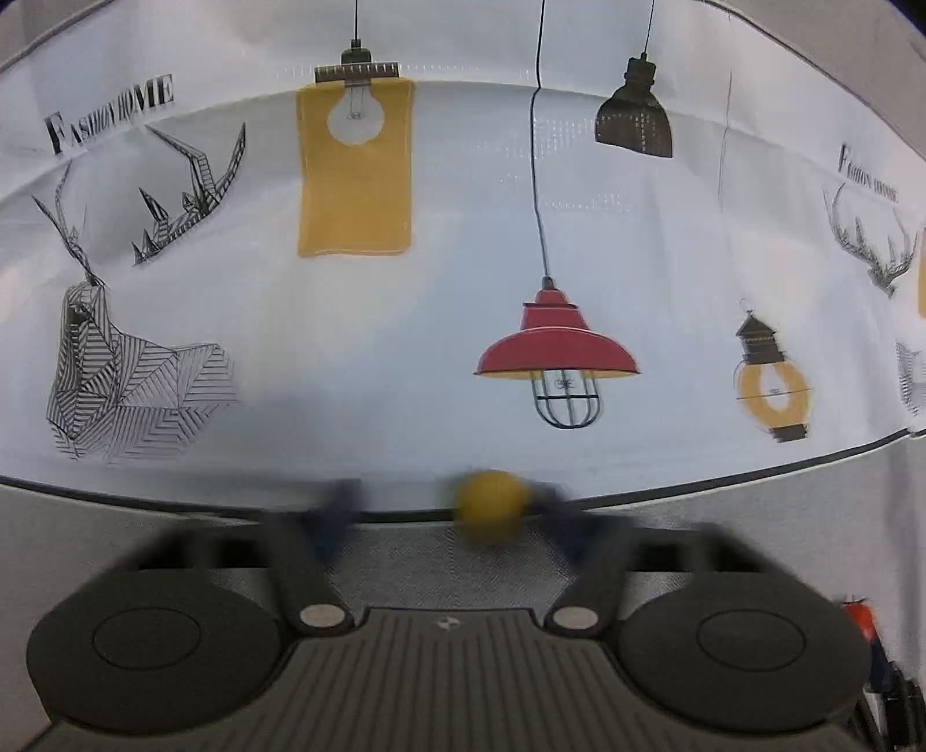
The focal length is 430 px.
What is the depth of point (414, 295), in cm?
20.3
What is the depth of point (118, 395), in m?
0.168
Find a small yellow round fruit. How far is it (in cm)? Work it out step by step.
Location: (490, 500)
Endpoints: (455, 506), (526, 506)
Size in the image = 526 − 455 = 71 px
True size ≈ 2.7 cm
Distance = focal length × true size / size in the image = 430 × 2.7 / 71 = 16.4 cm
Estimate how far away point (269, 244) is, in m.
0.204
